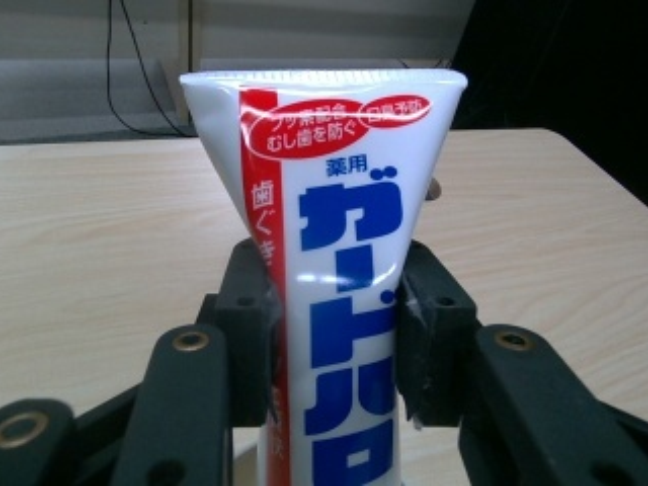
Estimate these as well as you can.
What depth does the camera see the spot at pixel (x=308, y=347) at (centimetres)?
Approximately 8.4 centimetres
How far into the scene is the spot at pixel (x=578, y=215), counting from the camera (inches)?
Approximately 17.7 inches
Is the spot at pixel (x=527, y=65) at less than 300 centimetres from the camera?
Yes
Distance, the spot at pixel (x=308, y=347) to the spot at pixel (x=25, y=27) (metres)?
Approximately 1.366 metres
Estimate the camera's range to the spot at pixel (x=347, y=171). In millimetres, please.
Approximately 79 millimetres
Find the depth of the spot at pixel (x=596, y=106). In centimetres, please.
Approximately 119.9 centimetres
